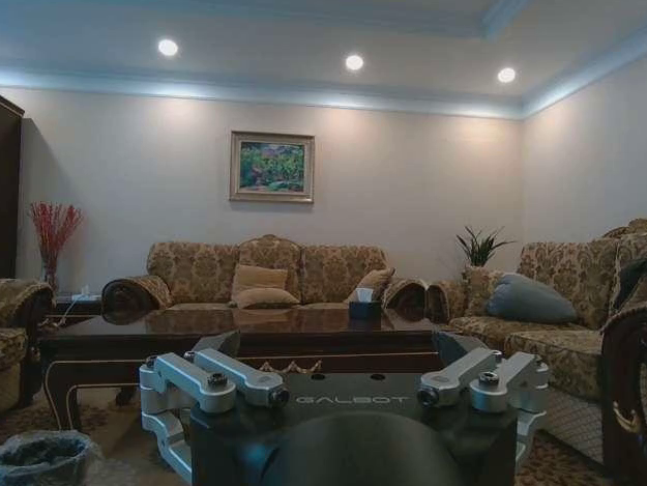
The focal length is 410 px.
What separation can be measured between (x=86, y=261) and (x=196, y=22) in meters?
2.24

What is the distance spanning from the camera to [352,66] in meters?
3.67

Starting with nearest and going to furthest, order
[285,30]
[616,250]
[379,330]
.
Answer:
[379,330], [616,250], [285,30]

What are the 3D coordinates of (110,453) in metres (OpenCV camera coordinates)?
(-0.879, 0.868, 1.640)

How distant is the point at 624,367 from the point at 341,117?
3.25 meters

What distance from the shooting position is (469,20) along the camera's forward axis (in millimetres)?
3164

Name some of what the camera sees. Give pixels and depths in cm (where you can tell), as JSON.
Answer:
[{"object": "bin", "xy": [43, 461], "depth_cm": 112.4}, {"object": "table", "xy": [199, 323]}]

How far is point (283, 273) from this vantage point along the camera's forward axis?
3.52 metres

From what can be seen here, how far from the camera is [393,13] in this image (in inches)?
120.70

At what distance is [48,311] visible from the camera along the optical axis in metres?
2.32

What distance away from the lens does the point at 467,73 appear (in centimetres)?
379.5

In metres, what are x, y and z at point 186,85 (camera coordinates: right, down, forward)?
(-1.299, -1.499, 3.828)

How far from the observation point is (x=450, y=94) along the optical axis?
4207mm

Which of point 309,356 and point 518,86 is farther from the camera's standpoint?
point 518,86

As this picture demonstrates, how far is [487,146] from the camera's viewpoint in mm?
4293

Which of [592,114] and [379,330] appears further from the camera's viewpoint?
[592,114]

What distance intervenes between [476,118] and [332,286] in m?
2.40

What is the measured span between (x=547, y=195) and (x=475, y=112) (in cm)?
112.4
